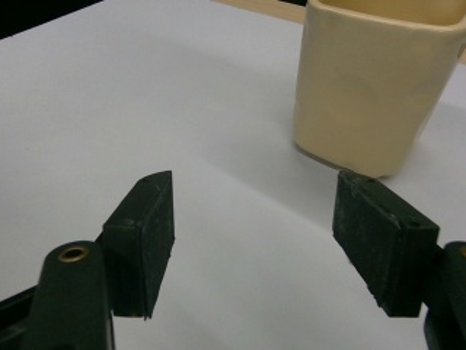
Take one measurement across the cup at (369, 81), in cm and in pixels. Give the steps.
Physical span ≈ 7.7 cm
Opposite edges: (299, 73), (441, 90)
Span in pixels = sqrt((441 - 299)^2 + (90 - 73)^2) = 143 px
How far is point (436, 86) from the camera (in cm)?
16.2
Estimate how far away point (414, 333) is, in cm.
15.7
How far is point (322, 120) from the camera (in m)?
0.206
